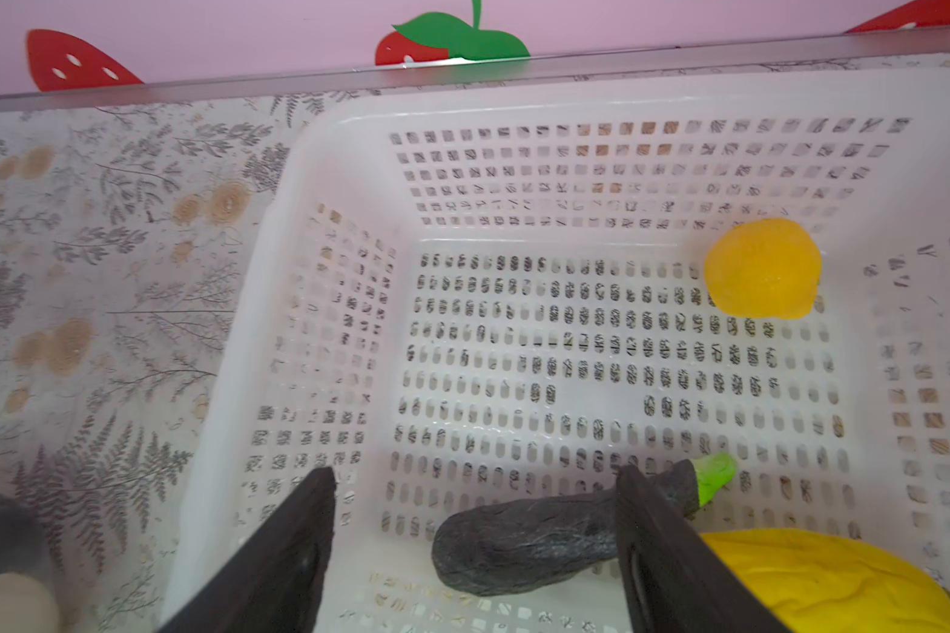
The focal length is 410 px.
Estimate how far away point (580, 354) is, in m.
0.257
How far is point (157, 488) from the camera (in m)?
0.292
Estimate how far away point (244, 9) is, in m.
0.364
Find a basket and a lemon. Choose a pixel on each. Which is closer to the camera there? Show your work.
Basket: at (482, 344), depth ≈ 27.2 cm
Lemon: at (765, 261), depth ≈ 20.6 cm
Compare the depths: 20.6 < 27.2
Closer to the camera: lemon
